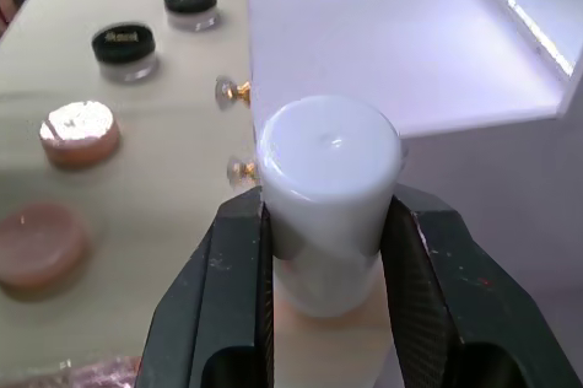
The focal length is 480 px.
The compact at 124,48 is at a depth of 406 mm.
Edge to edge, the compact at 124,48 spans 49 mm.
